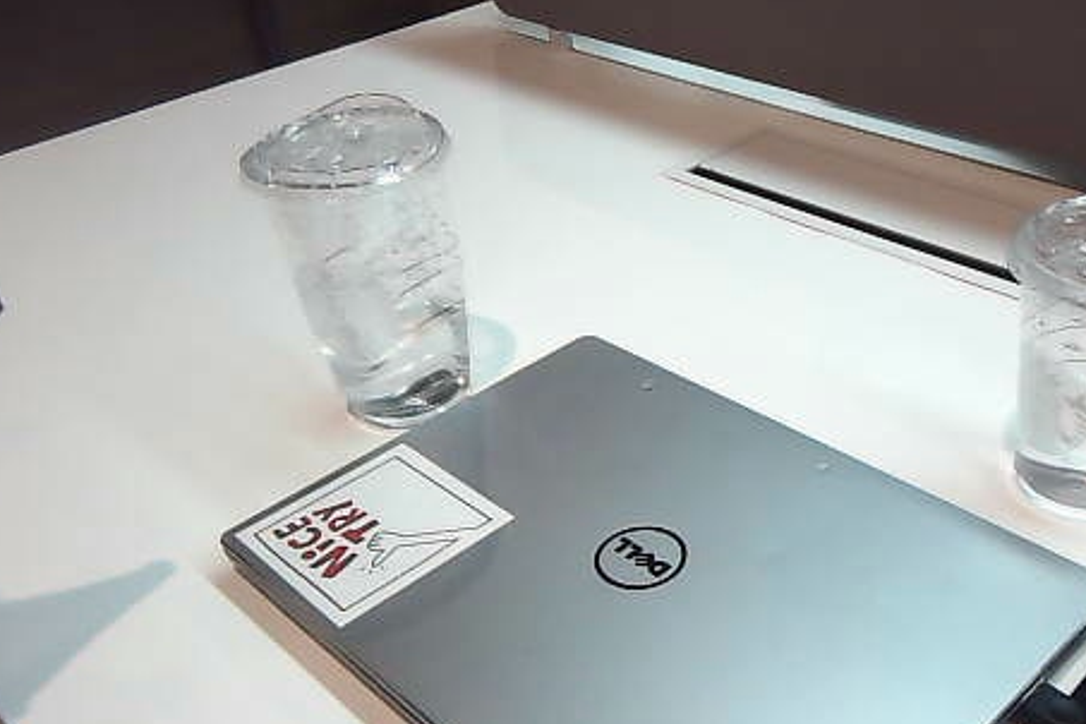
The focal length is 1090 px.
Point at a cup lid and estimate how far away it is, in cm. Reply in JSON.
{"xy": [367, 137], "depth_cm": 51.8}
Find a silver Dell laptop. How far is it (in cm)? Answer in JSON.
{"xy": [715, 648], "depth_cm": 42.7}
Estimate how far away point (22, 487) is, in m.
0.566
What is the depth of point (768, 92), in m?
0.927
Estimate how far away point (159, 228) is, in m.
0.808
